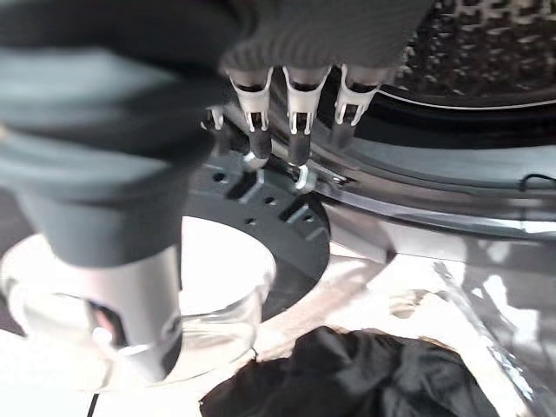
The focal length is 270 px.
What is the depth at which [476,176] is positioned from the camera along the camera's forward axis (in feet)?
1.008

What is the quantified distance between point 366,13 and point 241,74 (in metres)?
0.049

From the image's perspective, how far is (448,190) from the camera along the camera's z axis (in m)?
0.315

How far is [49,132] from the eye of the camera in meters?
0.048

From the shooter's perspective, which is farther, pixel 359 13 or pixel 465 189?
pixel 465 189

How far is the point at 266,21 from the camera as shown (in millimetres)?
57

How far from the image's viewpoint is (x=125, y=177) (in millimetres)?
53

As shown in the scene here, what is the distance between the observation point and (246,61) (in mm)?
75

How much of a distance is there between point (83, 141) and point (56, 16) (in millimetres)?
18

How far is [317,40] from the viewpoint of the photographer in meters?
0.067

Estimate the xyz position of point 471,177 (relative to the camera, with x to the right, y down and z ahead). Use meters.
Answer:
(0.231, -0.049, 0.308)

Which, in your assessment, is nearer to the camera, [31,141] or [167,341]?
[31,141]

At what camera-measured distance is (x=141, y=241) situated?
6.4 cm

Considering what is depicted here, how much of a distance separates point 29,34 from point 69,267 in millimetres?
46

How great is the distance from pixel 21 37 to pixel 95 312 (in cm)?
5.8

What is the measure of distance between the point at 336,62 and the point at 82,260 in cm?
8.4

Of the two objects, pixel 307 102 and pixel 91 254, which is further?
pixel 307 102

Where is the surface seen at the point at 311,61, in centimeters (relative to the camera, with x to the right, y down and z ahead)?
(1.3, -4.4, 7.6)

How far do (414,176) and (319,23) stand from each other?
12.05 inches

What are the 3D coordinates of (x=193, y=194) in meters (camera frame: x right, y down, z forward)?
(-0.056, -0.021, 0.213)

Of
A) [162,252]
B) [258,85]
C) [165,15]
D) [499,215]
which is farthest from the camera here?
[499,215]

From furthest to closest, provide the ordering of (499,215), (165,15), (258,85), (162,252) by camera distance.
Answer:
(499,215) > (258,85) > (162,252) > (165,15)

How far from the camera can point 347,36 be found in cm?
6.7
